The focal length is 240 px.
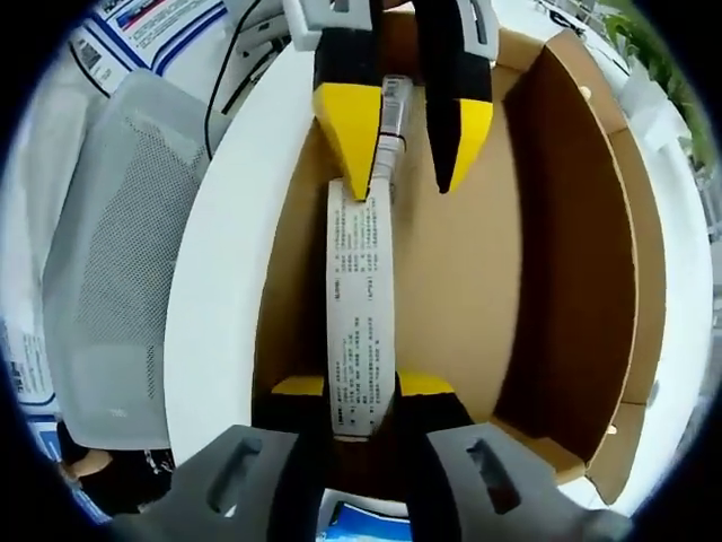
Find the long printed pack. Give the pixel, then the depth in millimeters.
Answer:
[361, 316], 94 millimeters

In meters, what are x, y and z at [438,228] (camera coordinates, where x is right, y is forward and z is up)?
(0.053, 0.157, 0.026)

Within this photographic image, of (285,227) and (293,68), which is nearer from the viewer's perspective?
(285,227)

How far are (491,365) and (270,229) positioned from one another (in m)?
0.193

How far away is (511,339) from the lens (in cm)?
13.5

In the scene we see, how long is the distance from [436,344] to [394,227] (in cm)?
8.4

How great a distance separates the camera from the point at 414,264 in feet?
0.509

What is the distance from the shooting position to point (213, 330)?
17.2cm

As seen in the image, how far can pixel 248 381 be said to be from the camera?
6.26 inches

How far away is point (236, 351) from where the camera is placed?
0.165 meters

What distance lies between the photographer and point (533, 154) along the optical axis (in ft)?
0.475

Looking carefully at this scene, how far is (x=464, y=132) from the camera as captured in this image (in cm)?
8.1

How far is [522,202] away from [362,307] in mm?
153

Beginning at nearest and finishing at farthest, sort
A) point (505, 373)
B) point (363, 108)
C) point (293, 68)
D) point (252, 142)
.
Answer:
point (363, 108) < point (505, 373) < point (252, 142) < point (293, 68)

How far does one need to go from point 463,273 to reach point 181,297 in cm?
25.1

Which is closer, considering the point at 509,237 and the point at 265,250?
the point at 509,237

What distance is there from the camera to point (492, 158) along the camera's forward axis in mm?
161

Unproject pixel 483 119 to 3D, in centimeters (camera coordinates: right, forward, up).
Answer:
(5.2, 7.8, 6.3)
